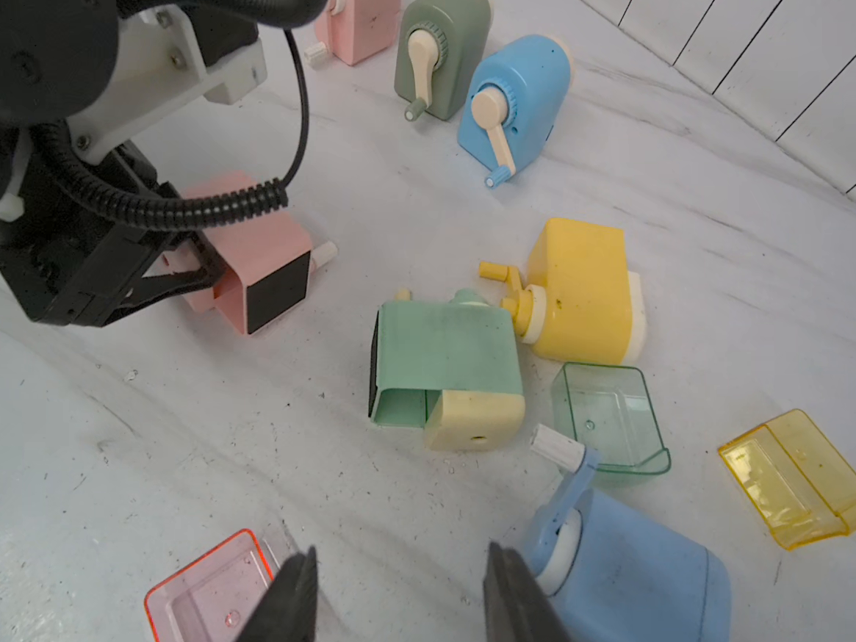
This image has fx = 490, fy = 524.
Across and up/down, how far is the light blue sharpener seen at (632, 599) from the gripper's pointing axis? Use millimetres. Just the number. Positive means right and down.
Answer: [88, 94]
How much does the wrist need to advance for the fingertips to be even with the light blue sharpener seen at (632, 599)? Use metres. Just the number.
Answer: 0.060
